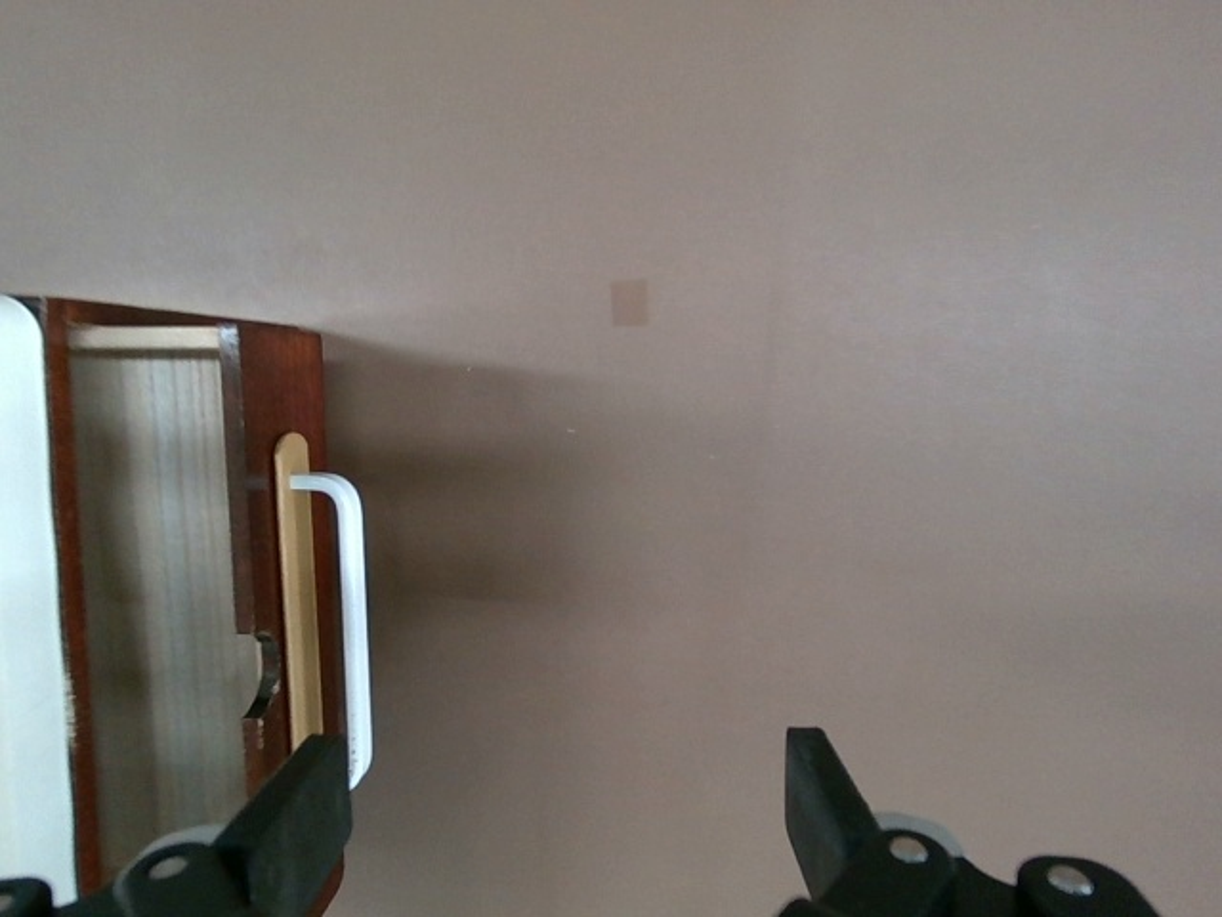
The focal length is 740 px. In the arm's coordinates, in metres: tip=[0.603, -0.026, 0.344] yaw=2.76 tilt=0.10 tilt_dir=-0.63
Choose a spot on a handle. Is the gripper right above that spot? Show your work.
Handle: pixel (358, 612)
Where the gripper would land: (643, 472)
Error right in the picture ≈ -0.156 m
Error up in the picture ≈ -0.063 m
Picture right, in the arm's axes = (cos(yaw), sin(yaw)) = (cos(2.76), sin(2.76)) = (-0.928, 0.372)
Picture up, in the arm's axes = (-sin(yaw), cos(yaw)) = (-0.372, -0.928)
Move = error right * picture right + error up * picture up = -0.156 * (-0.928, 0.372) + (-0.063) * (-0.372, -0.928) = (0.168, 0.000) m
Target = tip + move = (0.603, -0.026) + (0.168, 0.000) = (0.771, -0.026) m
Length of the move = sqrt(0.168^2 + 0.000^2) = 0.168 m
Lined up (within 0.02 m)? 0.168 >= 0.02, so no
